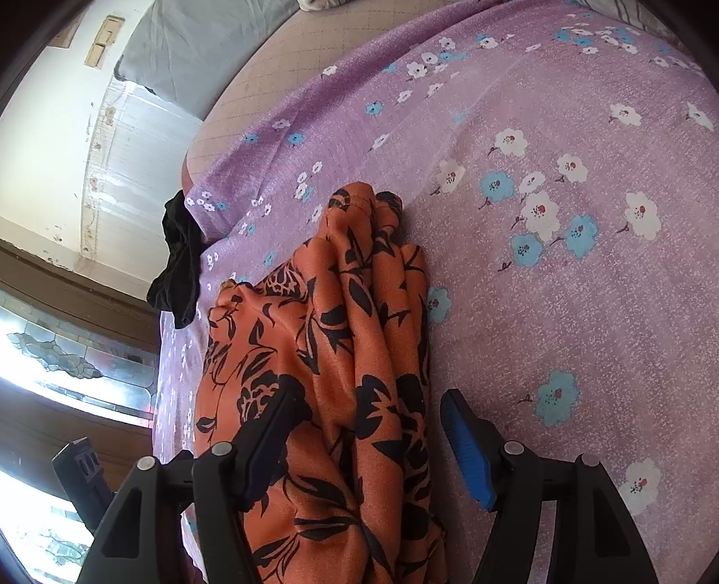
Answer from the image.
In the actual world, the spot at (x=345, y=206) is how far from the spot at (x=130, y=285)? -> around 143.0 cm
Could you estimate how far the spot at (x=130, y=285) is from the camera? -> around 103.9 cm
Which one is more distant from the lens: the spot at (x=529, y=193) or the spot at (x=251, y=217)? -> the spot at (x=251, y=217)
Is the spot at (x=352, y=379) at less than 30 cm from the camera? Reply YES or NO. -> YES
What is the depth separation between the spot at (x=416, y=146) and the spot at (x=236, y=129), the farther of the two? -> around 17.9 cm
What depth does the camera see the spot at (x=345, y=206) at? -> around 15.1 cm
